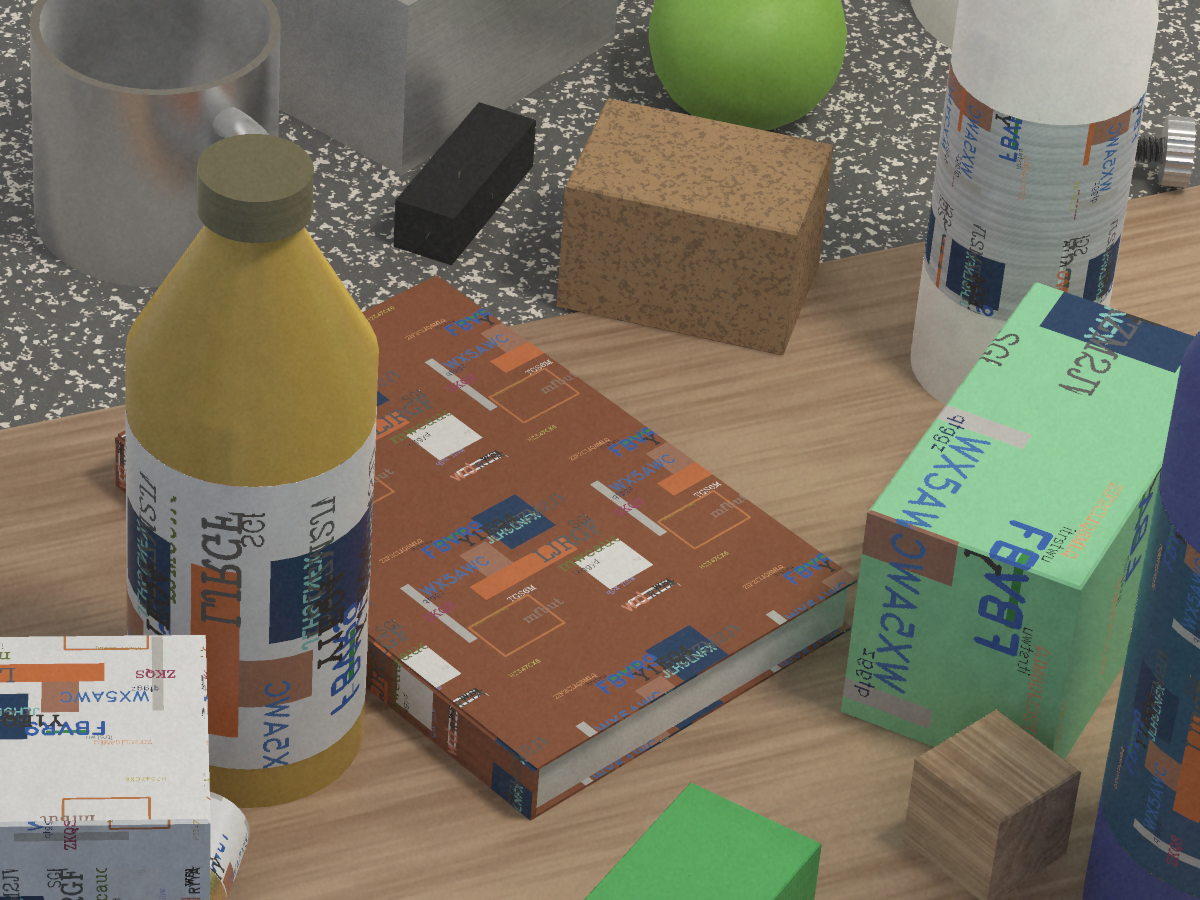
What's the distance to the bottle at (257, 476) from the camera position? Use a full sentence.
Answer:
The bottle at (257, 476) lies at roughly 3.8 feet from the camera.
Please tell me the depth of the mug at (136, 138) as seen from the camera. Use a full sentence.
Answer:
Looking through the camera, the mug at (136, 138) is about 4.5 feet away.
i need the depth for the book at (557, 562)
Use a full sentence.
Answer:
Seen from the camera, the book at (557, 562) lies at a depth of 4.3 feet.
